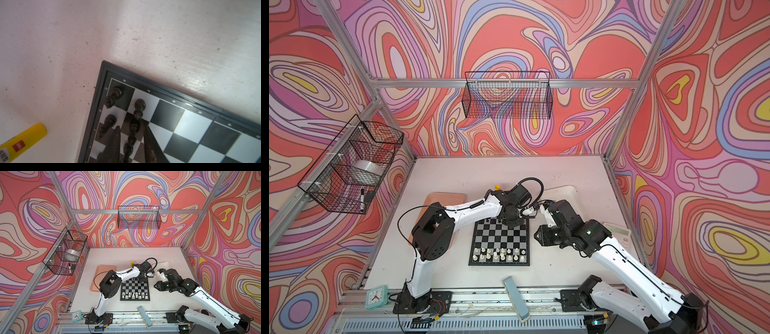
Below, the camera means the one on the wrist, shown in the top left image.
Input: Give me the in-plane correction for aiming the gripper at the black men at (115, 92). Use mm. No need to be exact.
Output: 16 mm to the left and 34 mm up.
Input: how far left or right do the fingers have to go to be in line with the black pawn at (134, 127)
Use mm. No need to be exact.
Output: 4 mm to the right.
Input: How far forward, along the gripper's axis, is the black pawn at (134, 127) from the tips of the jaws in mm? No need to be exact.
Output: ~7 mm.
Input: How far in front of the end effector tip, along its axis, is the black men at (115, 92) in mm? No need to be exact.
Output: ~19 mm.
